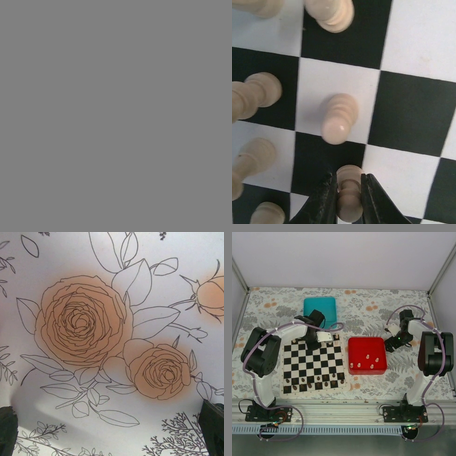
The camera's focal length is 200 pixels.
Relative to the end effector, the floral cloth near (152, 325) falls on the right.
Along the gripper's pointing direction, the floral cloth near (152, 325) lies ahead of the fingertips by 0.009 m.
